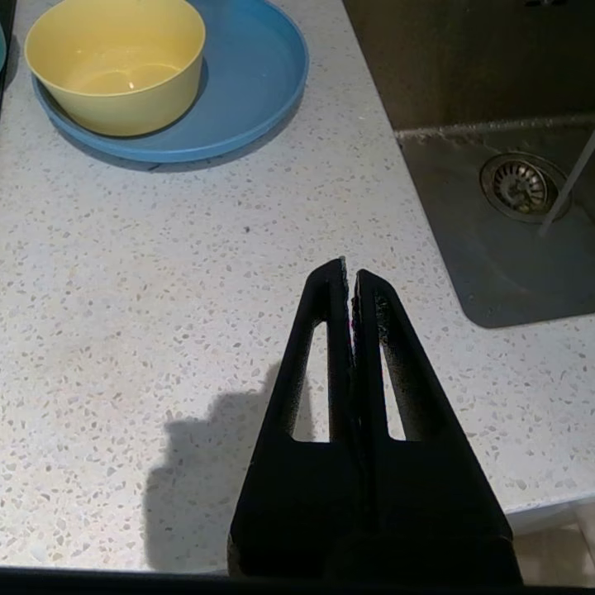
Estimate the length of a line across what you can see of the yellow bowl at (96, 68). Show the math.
Physical size ≈ 11.2 cm
Endpoints: (30, 68), (200, 68)
Size in pixels = 200 − 30 = 170 px
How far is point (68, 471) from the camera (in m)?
0.26
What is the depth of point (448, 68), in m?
0.63
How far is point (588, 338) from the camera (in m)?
0.32
